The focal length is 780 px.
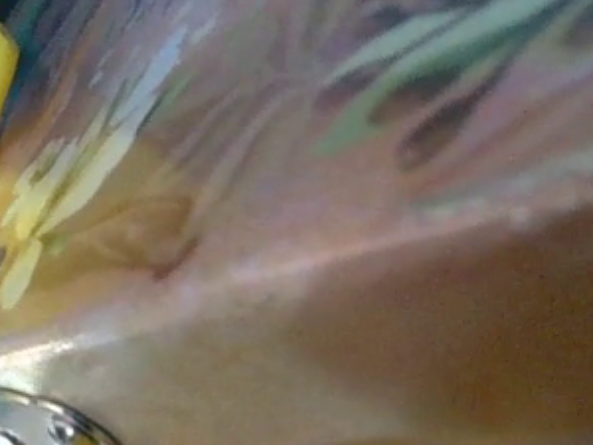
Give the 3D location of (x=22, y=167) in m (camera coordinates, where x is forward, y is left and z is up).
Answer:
(0.099, 0.036, 0.007)

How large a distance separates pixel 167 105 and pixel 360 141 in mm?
31

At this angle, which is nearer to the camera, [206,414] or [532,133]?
[532,133]

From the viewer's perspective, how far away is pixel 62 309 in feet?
0.192

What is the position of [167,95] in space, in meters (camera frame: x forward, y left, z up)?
(0.070, 0.012, 0.011)

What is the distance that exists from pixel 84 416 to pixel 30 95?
75mm

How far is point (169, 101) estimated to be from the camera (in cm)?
6.9

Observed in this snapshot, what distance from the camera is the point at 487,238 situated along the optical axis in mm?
33

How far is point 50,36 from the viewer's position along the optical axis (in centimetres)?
14.2

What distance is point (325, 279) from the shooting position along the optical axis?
0.039 meters

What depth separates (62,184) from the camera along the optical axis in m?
0.080

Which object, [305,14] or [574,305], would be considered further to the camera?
[305,14]

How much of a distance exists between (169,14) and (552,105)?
6.2cm

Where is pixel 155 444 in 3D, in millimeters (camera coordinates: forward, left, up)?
(66, 12, -19)

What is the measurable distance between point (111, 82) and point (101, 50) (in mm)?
16

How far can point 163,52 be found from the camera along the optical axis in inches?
3.15

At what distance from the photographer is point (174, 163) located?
5.9 cm

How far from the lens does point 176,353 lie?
0.164 feet

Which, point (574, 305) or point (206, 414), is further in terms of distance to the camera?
point (206, 414)

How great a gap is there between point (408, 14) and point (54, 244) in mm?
40
